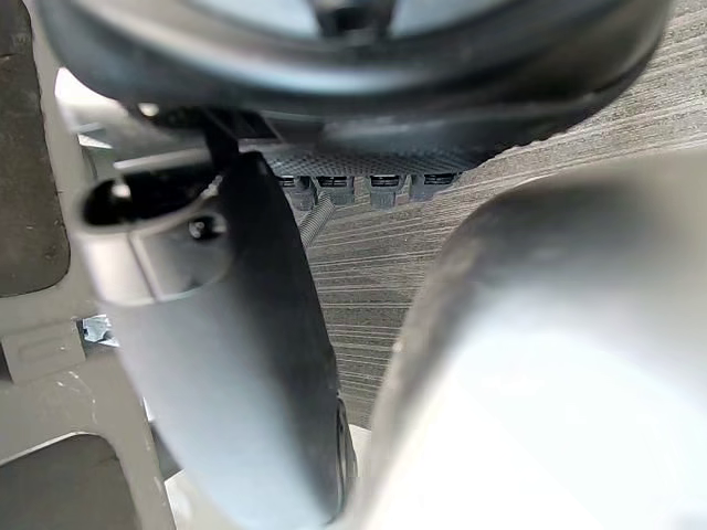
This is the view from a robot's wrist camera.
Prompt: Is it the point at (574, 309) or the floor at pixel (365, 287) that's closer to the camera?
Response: The point at (574, 309).

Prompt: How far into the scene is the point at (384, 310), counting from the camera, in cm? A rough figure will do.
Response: About 83 centimeters.

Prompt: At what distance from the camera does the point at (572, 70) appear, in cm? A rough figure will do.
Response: About 5 centimeters.

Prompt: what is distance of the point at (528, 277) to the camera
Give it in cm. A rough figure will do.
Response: About 9 centimeters.

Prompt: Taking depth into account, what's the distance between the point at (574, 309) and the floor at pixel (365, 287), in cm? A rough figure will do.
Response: About 77 centimeters.

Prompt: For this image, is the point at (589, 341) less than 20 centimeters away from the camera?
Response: Yes.

